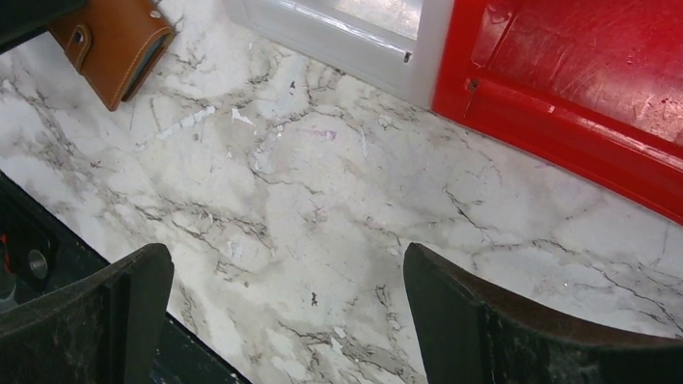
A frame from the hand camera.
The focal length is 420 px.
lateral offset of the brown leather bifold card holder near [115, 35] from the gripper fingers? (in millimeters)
left: 123 millimeters
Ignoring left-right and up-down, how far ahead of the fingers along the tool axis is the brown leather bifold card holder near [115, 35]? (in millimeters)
192 millimeters
